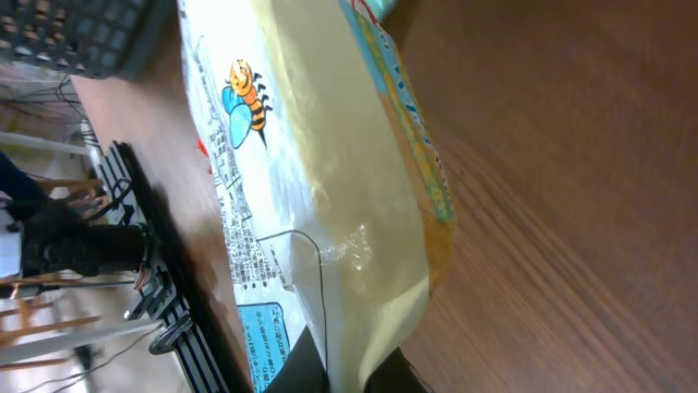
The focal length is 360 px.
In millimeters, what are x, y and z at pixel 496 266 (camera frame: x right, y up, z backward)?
(122, -58, -285)

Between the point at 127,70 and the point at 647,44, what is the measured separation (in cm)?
66.0

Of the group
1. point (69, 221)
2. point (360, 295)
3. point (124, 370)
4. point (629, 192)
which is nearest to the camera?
point (360, 295)

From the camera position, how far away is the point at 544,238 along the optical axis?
26.9cm

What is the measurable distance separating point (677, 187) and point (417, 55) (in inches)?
8.88

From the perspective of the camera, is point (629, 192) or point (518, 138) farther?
point (518, 138)

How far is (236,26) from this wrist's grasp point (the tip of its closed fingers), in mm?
86

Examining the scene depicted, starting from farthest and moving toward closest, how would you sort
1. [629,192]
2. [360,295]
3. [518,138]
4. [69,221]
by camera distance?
[69,221], [518,138], [629,192], [360,295]

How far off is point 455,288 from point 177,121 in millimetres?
449

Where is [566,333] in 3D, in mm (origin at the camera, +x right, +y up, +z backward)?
(161, -101, -256)

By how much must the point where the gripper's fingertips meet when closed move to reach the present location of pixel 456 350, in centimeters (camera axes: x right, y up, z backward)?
(9.2, -9.5, -19.9)

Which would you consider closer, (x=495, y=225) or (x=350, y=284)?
(x=350, y=284)

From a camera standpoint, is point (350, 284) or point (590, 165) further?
point (590, 165)

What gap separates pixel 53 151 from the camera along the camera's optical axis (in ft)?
8.18

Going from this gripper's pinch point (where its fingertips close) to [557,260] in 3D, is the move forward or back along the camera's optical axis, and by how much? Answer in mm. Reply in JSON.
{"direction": "forward", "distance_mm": 169}

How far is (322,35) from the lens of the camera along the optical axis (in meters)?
0.09

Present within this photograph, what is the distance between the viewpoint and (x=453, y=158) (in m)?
0.31

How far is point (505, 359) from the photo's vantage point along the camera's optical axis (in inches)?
10.80

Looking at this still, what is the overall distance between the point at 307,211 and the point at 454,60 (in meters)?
0.29

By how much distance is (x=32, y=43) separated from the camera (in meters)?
0.47

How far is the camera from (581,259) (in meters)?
0.26

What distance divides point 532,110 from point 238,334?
38.8 centimetres

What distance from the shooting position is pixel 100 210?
463mm

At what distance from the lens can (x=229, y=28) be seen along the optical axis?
0.324 ft

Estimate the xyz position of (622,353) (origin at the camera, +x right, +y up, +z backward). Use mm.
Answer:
(189, -108, -239)

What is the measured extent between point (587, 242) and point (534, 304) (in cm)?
5.9

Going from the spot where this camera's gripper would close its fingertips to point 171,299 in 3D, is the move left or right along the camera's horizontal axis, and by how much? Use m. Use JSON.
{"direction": "left", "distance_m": 0.221}
